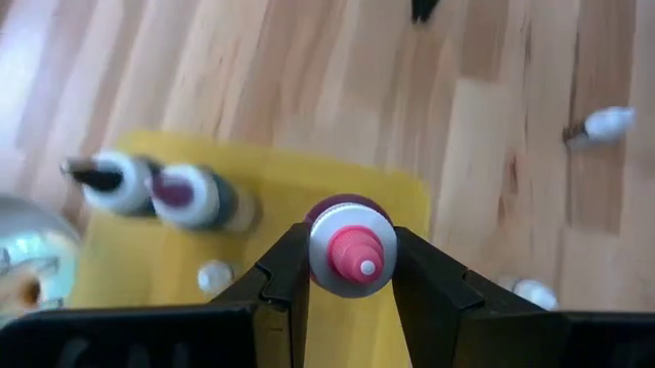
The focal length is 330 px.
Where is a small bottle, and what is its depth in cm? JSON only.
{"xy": [113, 174], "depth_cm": 15.0}
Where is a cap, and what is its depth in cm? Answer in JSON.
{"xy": [355, 254], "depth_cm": 8.6}
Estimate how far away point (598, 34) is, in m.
0.264
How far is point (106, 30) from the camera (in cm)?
27.8
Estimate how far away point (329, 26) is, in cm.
27.3
